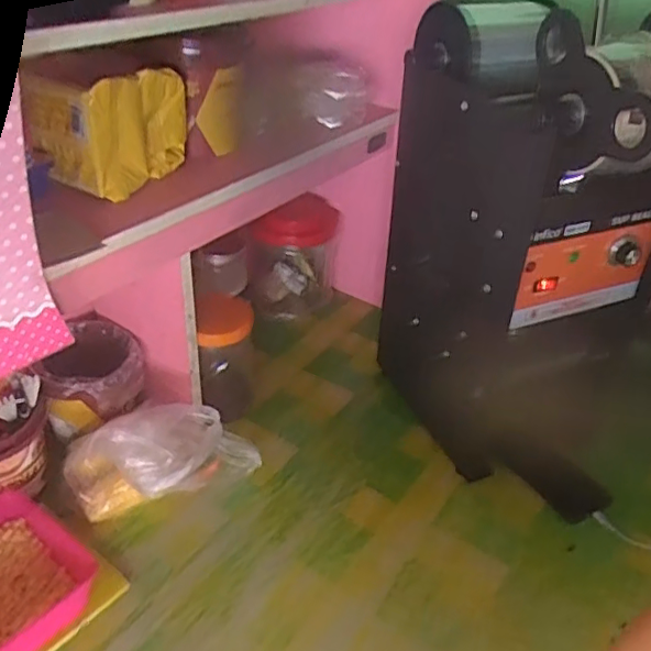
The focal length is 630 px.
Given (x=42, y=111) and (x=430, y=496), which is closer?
(x=42, y=111)

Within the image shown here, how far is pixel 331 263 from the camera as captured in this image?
3.620 ft

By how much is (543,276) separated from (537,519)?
0.969 ft

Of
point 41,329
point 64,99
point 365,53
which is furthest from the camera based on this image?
point 365,53

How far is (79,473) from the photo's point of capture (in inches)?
27.66

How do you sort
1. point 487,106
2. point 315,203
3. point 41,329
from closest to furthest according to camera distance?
point 41,329, point 487,106, point 315,203

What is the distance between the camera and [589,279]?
68.2 cm

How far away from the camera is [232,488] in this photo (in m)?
0.751

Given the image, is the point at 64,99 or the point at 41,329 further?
the point at 64,99

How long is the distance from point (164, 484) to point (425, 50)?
1.833 feet

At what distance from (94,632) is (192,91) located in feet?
1.870

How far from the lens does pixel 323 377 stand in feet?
3.024

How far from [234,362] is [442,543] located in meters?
0.352

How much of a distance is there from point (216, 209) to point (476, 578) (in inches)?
19.02

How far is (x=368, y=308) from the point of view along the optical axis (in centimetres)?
111.6

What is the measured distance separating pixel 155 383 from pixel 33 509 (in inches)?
8.83

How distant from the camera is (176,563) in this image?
2.231ft

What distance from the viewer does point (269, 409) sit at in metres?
0.838

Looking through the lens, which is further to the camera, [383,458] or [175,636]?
[383,458]

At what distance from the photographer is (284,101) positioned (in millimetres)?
811

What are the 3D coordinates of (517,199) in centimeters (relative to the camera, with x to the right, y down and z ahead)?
(23.4, -15.4, 76.7)

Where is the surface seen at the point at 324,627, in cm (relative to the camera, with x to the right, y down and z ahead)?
(-0.1, 30.3, 63.0)

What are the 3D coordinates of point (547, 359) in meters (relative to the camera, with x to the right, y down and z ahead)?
(0.313, 0.047, 0.888)
